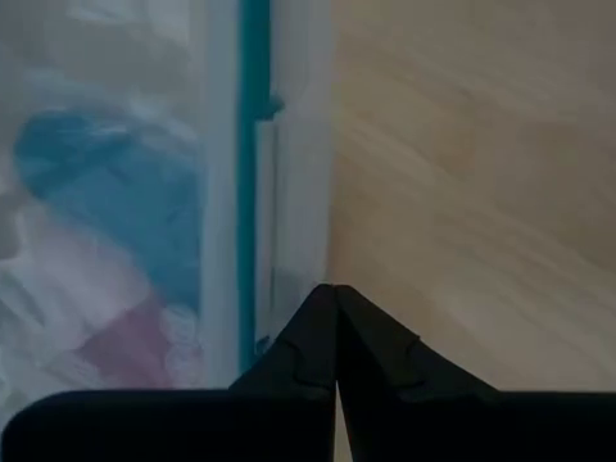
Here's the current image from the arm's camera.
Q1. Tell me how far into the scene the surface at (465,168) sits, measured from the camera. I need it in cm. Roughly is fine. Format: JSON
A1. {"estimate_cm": 14}

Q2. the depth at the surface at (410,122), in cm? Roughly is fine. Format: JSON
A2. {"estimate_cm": 15}

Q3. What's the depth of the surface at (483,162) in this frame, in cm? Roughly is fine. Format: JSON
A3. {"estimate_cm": 14}

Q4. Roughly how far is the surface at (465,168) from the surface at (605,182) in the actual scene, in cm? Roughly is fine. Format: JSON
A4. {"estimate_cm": 4}

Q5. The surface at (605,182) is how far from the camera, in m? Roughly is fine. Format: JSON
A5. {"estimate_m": 0.12}

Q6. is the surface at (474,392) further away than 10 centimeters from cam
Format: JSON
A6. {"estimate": false}

